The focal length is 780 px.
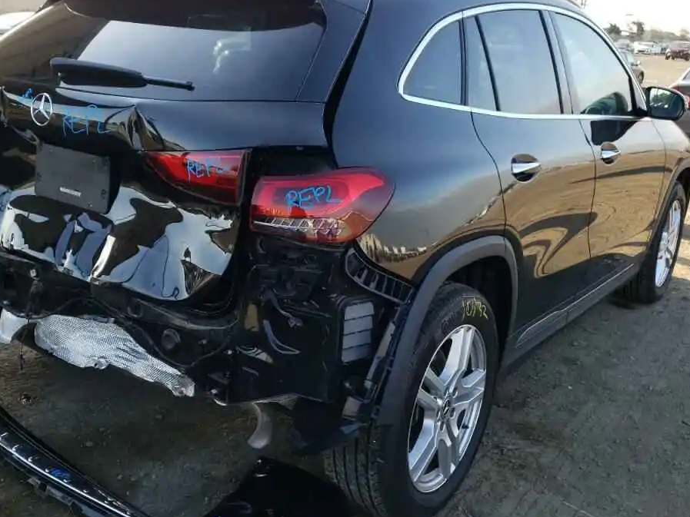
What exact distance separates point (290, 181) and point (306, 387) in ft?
2.00

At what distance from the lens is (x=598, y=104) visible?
3.90 meters

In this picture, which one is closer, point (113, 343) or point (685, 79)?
point (113, 343)

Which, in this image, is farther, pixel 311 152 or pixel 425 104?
pixel 425 104

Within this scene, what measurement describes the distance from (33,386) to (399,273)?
6.62 ft

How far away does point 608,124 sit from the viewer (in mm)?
3894

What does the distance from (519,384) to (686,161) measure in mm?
2140

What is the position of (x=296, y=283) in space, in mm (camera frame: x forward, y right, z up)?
(2201, -138, -72)

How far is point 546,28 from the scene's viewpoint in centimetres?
353

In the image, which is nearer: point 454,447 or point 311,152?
point 311,152

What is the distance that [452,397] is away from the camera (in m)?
2.84

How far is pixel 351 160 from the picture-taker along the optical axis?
2.23m

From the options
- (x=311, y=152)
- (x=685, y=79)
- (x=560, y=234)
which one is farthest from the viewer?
(x=685, y=79)

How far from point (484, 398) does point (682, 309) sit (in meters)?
2.84

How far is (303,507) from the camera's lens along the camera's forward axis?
8.36 feet

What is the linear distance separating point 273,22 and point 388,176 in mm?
633

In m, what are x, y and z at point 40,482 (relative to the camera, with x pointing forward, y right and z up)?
(2.67, -1.06, -0.78)

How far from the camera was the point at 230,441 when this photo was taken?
3219 mm

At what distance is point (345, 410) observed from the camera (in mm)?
2367

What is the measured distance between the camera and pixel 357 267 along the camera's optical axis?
7.38 ft

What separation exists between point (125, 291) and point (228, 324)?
0.35 meters

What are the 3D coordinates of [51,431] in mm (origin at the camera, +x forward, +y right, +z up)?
(3173, -1216, -719)

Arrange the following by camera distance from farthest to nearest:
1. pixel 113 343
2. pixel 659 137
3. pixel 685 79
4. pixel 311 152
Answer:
1. pixel 685 79
2. pixel 659 137
3. pixel 113 343
4. pixel 311 152
